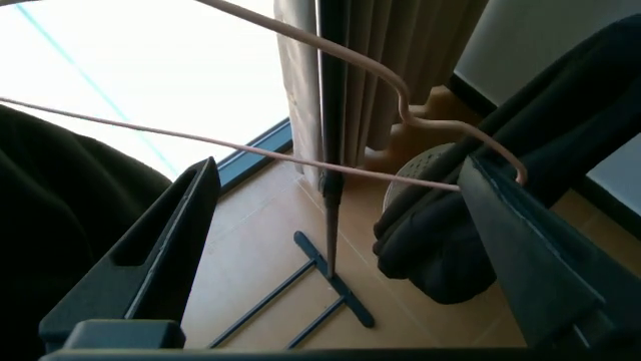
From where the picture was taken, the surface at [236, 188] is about one thousand three hundred sixty-five millimetres away.
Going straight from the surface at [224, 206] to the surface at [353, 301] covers six hundred twenty-six millimetres.
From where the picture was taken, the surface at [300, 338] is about one thousand eighty millimetres away.
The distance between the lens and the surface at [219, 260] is one thousand two hundred twenty-two millimetres.
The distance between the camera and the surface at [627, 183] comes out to one thousand one hundred six millimetres.
